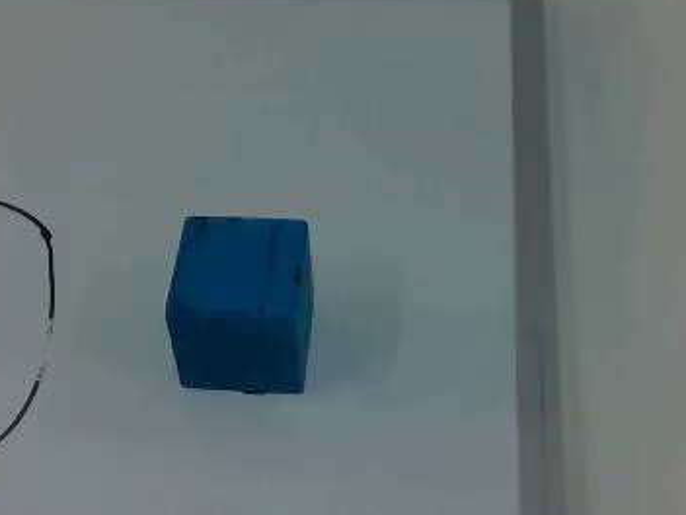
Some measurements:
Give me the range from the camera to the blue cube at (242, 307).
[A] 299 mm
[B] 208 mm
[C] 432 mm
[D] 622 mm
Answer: C
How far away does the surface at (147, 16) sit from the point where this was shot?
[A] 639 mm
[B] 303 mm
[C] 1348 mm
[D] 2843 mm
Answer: A
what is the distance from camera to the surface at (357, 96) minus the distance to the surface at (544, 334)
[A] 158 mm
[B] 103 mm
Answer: B
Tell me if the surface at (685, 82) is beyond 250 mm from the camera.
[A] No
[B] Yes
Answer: B
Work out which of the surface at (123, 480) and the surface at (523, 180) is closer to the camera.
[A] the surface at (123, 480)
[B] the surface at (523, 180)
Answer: A
